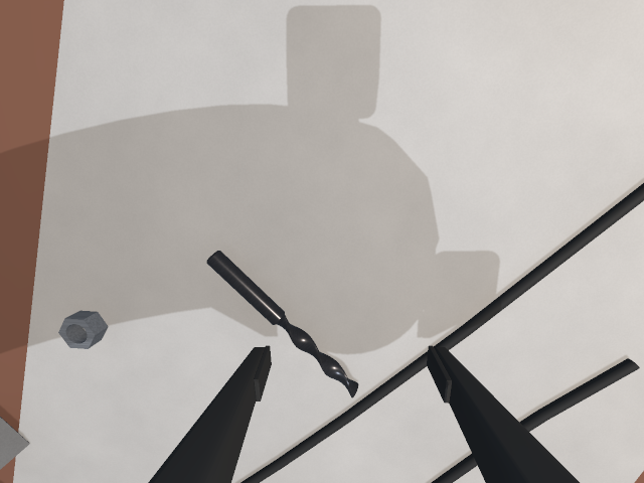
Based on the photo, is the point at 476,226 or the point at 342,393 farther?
the point at 342,393

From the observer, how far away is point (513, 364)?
13.7cm

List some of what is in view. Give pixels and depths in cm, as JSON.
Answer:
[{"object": "nut", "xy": [78, 334], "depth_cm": 14.1}]

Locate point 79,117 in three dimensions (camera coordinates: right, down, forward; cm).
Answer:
(-10.6, -5.4, 12.1)

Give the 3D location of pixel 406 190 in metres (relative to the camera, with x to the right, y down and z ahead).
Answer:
(0.037, -0.022, 0.121)

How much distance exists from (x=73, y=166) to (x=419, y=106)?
6.10 inches

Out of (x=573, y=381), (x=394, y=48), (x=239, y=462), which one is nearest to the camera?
(x=394, y=48)

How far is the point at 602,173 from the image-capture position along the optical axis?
0.381 ft

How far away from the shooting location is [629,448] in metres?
0.14

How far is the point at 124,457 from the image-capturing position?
162mm

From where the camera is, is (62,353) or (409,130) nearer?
(409,130)

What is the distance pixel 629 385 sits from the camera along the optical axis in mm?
137

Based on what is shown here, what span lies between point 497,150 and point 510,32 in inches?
1.71

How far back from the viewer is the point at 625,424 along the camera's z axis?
0.464 ft

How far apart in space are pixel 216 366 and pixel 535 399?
16.5 centimetres

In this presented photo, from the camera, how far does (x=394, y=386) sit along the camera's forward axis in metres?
0.14

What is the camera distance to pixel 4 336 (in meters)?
0.15

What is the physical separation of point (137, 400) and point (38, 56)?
17.2cm
